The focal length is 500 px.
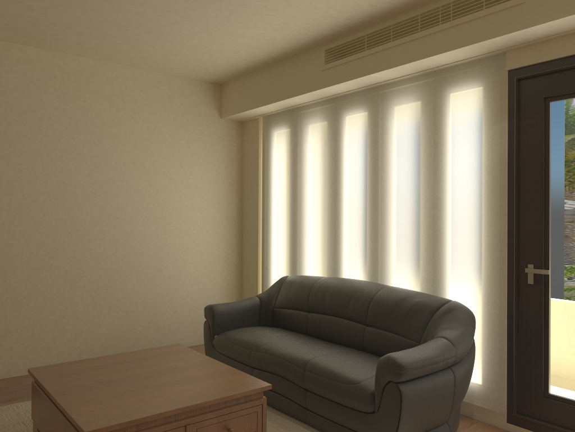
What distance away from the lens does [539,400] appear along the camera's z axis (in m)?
3.27

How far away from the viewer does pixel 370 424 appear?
2.99 m

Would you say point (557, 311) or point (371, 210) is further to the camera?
point (371, 210)

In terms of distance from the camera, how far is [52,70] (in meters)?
4.69

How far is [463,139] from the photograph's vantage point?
144 inches

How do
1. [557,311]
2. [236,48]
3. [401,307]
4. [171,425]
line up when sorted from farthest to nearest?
1. [236,48]
2. [401,307]
3. [557,311]
4. [171,425]

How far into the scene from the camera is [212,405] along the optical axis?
105 inches

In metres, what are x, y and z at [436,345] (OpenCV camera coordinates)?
(0.93, 0.81, 3.12)

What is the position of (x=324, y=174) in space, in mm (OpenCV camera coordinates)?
(363, -407, 4840)

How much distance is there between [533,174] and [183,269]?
3675 mm

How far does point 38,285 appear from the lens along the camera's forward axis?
462 centimetres

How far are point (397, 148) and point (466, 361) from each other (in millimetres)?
1770

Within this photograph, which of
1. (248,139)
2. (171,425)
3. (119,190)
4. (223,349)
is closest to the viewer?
(171,425)

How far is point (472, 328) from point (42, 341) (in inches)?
149

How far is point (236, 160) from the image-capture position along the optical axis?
19.6 ft

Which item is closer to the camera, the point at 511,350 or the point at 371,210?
the point at 511,350

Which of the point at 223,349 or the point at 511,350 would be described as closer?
the point at 511,350

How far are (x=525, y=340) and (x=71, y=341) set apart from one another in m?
3.97

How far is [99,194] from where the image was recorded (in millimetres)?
4961

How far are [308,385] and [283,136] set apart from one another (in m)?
2.81

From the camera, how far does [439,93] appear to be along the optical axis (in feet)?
12.6

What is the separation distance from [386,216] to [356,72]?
1.23 m

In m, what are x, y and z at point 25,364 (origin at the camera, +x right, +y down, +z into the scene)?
(-2.39, 1.36, 4.55)
